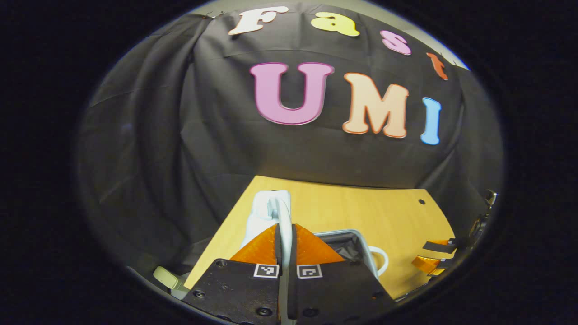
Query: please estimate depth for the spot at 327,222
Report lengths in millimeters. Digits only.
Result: 511
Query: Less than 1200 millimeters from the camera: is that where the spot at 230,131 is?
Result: yes
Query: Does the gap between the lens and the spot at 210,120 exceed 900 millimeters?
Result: no
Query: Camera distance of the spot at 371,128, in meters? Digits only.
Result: 0.556
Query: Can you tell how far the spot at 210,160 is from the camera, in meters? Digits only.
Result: 0.747
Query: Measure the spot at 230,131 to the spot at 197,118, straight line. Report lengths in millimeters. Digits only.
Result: 216
